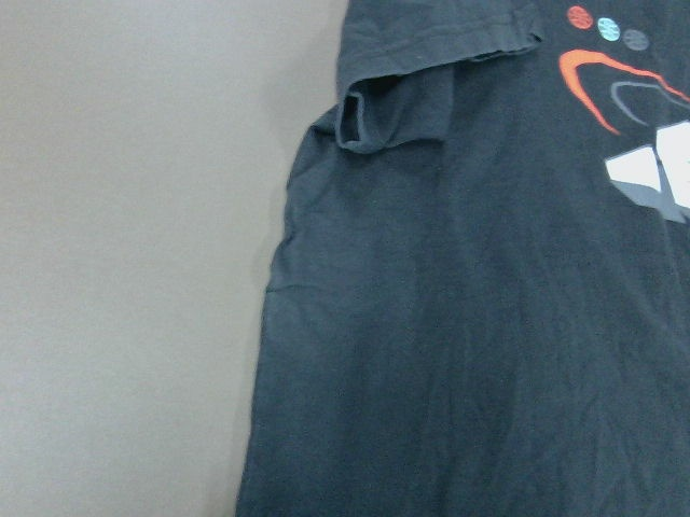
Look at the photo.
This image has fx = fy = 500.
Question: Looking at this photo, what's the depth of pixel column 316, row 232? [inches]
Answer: 10.0 inches

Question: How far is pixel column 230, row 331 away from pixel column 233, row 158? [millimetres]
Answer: 85 millimetres

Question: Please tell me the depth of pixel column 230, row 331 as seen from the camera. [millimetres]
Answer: 224 millimetres

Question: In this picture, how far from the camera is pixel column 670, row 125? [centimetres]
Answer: 35.3 centimetres

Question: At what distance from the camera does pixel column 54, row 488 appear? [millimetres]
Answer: 189 millimetres

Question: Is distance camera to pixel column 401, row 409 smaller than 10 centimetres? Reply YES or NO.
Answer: NO

